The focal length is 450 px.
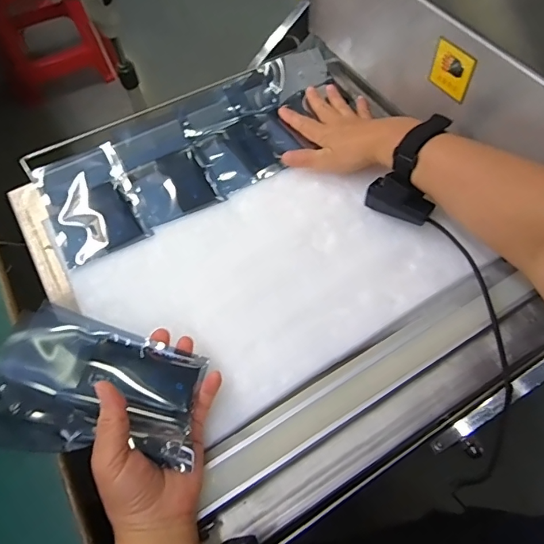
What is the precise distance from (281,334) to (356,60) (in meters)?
0.37

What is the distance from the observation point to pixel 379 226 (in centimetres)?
49.6

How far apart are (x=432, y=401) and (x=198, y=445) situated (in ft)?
0.73

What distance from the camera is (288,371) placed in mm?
416

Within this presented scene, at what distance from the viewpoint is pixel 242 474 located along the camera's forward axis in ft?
1.22

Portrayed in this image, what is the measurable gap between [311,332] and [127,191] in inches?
10.60

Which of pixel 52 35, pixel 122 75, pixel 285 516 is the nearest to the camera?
pixel 285 516

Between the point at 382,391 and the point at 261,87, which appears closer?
the point at 382,391

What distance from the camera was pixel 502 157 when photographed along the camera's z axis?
15.89 inches

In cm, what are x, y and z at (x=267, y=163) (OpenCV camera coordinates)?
(-0.6, -13.4, 55.1)

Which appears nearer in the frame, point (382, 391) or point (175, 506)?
point (175, 506)

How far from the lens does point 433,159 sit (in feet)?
1.40

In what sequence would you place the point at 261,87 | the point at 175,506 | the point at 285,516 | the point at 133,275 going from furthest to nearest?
the point at 261,87
the point at 133,275
the point at 285,516
the point at 175,506

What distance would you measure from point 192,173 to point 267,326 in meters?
0.22

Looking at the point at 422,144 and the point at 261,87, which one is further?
the point at 261,87

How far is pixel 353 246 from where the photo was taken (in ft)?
1.59

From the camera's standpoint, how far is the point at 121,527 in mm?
308

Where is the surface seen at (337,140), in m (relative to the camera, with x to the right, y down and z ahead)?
(0.073, -0.146, 0.496)

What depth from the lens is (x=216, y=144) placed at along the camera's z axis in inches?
21.97

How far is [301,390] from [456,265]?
7.98 inches

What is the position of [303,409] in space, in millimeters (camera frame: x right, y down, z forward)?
(29, 126, 410)

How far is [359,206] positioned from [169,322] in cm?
24.4

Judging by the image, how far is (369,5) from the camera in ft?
1.65
